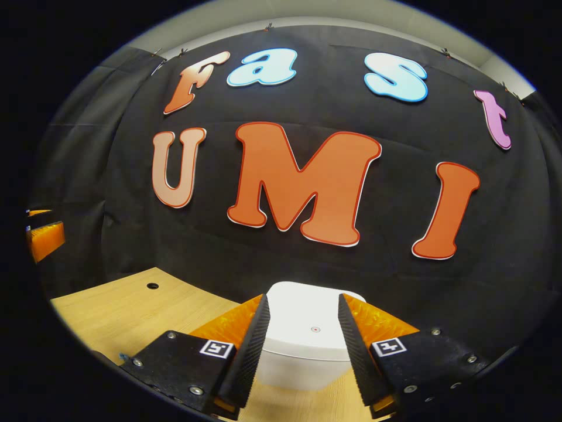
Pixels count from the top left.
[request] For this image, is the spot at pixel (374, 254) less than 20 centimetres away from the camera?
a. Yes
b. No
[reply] b. No
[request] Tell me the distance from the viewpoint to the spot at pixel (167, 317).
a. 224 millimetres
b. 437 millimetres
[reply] b. 437 millimetres
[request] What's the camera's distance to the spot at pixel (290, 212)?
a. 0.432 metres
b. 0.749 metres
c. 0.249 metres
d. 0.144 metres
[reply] a. 0.432 metres
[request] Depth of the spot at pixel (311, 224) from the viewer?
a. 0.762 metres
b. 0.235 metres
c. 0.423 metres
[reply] c. 0.423 metres
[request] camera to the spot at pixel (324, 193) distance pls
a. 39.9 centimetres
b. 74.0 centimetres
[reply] a. 39.9 centimetres
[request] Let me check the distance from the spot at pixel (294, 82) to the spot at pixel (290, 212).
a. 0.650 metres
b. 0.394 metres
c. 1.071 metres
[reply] b. 0.394 metres
